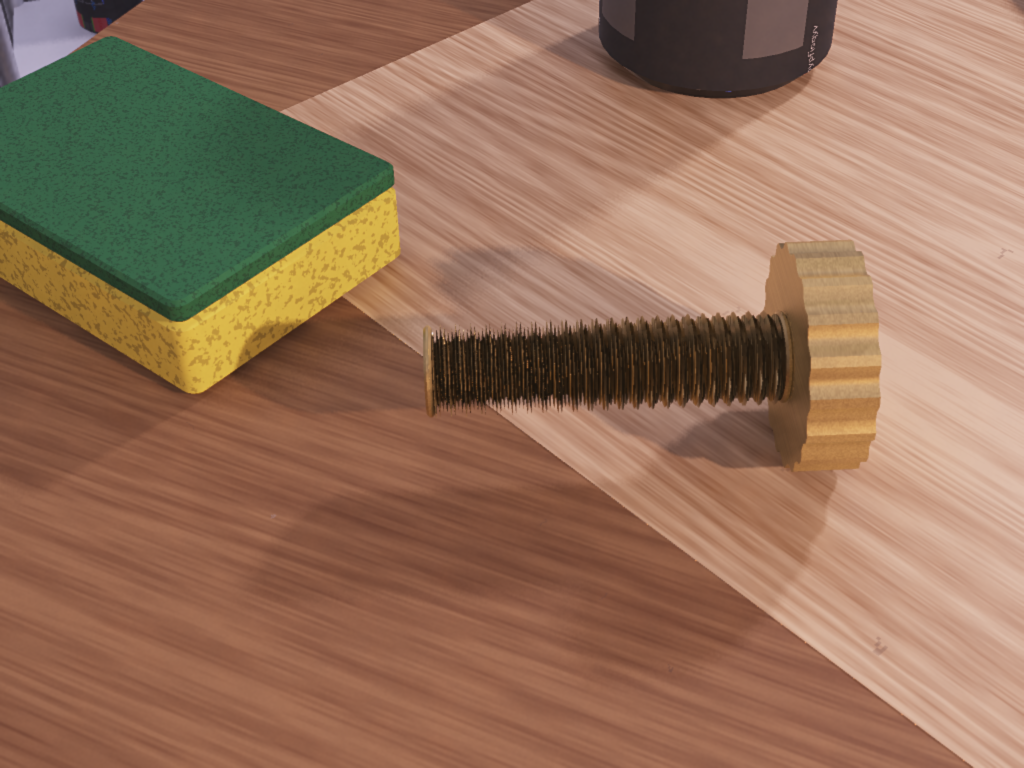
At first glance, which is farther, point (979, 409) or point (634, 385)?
point (979, 409)

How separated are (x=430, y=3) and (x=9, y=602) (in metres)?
0.263

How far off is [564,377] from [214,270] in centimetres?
8.4

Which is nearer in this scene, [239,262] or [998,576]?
[998,576]

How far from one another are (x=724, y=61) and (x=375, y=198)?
0.120 m

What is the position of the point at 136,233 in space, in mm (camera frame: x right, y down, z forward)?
(-86, -35, 334)

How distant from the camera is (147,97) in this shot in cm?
38.0

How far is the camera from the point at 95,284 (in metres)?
0.333

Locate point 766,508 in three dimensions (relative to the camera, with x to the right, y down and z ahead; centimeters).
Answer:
(5.3, 2.6, 30.5)

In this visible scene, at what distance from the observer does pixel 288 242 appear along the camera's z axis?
33.4 cm

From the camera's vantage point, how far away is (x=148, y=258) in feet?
1.073

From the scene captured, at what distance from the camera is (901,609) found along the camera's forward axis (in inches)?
11.17

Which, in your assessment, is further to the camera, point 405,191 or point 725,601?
point 405,191

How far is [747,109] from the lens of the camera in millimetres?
424

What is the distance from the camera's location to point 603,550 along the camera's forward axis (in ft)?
0.974

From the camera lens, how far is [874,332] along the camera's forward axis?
0.282 m

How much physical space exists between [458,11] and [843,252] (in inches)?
8.71
